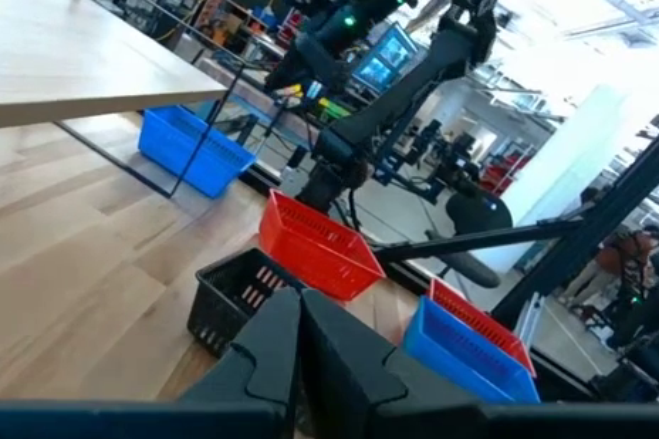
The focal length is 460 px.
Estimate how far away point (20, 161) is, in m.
0.44
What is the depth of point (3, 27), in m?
0.27
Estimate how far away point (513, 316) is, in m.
0.72
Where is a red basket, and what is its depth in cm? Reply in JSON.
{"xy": [320, 249], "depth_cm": 54.6}
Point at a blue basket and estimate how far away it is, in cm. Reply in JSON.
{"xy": [173, 135], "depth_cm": 60.4}
